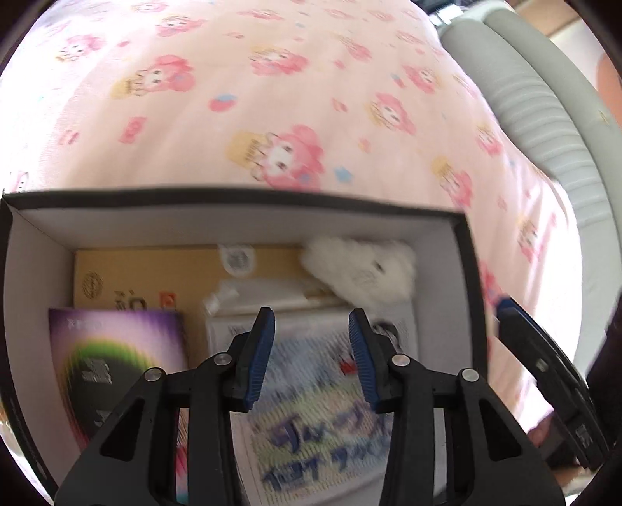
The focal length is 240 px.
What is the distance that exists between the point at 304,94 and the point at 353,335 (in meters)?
0.259

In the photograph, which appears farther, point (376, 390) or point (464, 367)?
point (464, 367)

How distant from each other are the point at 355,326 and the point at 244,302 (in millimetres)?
73

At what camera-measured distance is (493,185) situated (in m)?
0.299

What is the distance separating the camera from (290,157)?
206mm

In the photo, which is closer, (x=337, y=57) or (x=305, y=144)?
(x=305, y=144)

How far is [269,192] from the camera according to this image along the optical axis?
93 mm

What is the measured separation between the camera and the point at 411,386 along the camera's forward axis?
0.207 feet

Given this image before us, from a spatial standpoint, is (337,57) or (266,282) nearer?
(266,282)

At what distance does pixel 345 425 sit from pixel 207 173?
0.222 metres

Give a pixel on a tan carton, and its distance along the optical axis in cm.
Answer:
[186,268], 14.2 cm

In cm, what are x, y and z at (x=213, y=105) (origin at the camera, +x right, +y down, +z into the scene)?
(-9.4, -14.7, 19.0)

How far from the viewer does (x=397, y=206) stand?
0.122 meters

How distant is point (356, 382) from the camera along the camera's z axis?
6.01 inches

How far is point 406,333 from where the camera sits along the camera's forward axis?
7.17 inches

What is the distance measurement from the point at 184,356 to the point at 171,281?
0.049 meters

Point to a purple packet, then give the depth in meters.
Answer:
(116, 350), 0.094 meters

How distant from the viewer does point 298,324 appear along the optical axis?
14.8 cm

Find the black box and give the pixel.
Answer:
(241, 196)

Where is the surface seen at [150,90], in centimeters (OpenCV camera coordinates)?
(-16.4, -17.0, 16.2)
